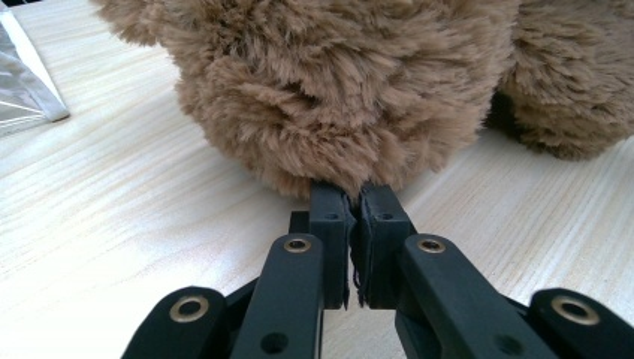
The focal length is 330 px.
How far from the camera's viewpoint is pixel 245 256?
0.439 feet

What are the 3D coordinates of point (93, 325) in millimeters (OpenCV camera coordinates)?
(-79, 52, 114)

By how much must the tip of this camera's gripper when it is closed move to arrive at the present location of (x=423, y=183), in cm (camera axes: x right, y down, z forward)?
(4.4, -0.6, 4.9)

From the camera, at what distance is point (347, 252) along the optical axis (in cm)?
8.1

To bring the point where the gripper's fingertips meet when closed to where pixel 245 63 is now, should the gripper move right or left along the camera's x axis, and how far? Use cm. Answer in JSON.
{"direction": "left", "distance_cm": 2.9}

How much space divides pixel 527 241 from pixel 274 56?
131 millimetres

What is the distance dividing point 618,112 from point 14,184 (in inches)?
11.40

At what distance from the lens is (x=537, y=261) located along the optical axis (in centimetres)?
13.4

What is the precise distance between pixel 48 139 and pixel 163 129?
6.2cm

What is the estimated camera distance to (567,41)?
0.469 feet

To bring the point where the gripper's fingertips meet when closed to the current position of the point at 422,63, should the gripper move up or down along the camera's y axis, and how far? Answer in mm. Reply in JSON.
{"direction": "up", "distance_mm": 40}

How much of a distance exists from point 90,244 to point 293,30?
12.3 cm

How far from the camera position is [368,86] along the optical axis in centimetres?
8.8

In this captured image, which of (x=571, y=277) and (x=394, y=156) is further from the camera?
(x=571, y=277)

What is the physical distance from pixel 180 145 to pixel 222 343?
14.4 centimetres

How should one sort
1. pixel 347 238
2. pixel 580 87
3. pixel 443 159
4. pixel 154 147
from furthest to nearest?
pixel 154 147 → pixel 580 87 → pixel 443 159 → pixel 347 238

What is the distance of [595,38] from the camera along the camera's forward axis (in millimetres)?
141

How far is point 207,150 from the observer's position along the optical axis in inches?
6.95

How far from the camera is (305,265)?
0.066 meters

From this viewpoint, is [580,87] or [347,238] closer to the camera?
[347,238]

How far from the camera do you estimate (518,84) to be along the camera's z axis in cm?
15.6

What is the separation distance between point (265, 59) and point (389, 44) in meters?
0.033

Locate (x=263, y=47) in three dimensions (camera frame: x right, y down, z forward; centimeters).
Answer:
(-1.4, -3.5, 8.6)

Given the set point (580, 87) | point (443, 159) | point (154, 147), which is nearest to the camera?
point (443, 159)

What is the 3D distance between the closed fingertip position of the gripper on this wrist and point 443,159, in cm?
4.2

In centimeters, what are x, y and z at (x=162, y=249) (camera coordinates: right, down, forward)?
(-6.5, 2.9, 13.5)

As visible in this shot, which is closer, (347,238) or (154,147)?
(347,238)
